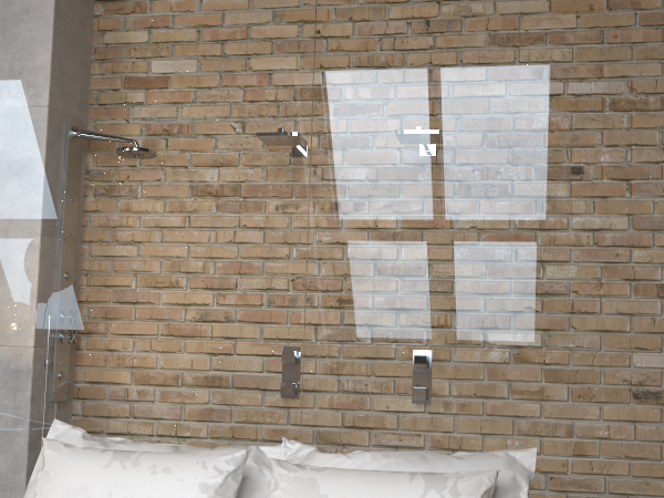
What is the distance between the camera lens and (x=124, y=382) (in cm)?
372

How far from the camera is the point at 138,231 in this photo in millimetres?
3786

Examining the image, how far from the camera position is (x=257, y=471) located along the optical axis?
330 centimetres

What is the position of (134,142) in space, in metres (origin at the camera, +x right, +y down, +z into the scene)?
(-0.77, -0.41, 3.84)

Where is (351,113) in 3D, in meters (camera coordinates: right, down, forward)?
(0.07, -0.50, 3.68)

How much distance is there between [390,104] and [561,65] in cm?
63

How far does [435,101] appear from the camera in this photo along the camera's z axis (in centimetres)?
363

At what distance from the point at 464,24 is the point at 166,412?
5.96ft

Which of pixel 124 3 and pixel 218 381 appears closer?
pixel 218 381

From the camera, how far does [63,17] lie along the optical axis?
156 inches

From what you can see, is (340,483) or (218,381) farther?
(218,381)

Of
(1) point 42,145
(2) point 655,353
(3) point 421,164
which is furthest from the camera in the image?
(1) point 42,145

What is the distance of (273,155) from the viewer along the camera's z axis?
3.72 m

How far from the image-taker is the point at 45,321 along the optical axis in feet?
12.5

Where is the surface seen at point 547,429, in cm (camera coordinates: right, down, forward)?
(75, 63, 340)

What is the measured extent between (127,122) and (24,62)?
0.52 metres

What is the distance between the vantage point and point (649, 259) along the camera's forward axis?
3409mm

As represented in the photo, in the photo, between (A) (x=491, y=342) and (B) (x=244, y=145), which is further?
(B) (x=244, y=145)

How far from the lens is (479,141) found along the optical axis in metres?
3.58

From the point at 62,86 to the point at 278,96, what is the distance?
0.89 metres

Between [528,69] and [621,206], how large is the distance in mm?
599

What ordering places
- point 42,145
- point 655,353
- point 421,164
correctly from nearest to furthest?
point 655,353 → point 421,164 → point 42,145

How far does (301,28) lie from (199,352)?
1289 mm
